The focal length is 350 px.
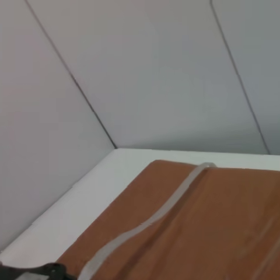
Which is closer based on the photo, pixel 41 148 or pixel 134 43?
pixel 134 43

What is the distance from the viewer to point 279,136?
0.605 metres

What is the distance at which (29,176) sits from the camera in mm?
875

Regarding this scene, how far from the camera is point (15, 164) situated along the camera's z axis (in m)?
0.853

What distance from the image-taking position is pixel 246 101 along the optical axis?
0.609 meters

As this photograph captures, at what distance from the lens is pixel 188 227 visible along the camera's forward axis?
1.063 feet

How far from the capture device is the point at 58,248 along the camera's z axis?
72.4 centimetres

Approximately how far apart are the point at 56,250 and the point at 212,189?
47.6 centimetres

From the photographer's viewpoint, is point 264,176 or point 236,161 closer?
point 264,176

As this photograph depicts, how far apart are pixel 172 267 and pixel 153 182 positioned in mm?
143

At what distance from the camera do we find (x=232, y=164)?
0.607 m

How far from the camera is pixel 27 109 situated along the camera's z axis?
2.811 feet

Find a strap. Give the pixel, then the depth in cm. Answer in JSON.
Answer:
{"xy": [166, 207], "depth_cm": 36.8}

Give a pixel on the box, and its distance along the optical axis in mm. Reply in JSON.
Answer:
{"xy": [245, 233], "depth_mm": 282}

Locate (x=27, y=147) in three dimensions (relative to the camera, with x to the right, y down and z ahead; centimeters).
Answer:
(-26.9, 1.8, 86.6)

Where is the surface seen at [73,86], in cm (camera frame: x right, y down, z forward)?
(-16.9, -13.6, 91.3)

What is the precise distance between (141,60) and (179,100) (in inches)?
4.45

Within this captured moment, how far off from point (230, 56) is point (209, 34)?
0.050 metres

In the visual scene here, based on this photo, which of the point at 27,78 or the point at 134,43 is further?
the point at 27,78
